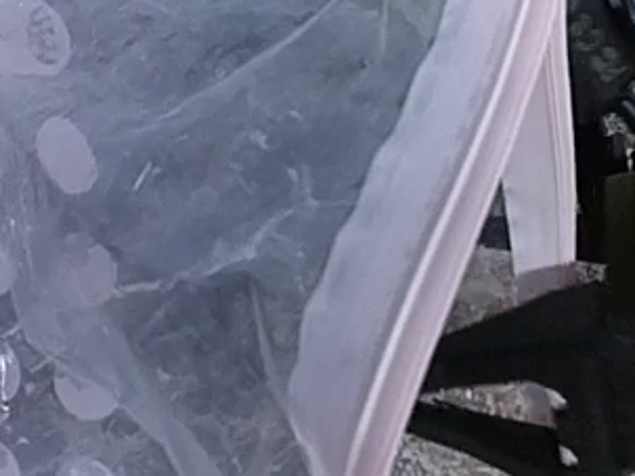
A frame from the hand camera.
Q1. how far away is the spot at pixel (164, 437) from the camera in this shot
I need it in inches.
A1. The camera is 11.8 in from the spot at pixel (164, 437).

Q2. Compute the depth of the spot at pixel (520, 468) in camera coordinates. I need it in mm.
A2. 189 mm.

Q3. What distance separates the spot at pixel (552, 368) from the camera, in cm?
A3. I'd say 16.0 cm.

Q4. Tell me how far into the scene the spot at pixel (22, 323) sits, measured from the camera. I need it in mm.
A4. The depth is 307 mm.

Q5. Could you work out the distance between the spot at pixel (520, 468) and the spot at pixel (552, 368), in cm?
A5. I'd say 4.5 cm.

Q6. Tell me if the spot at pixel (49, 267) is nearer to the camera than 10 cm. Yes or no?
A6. no

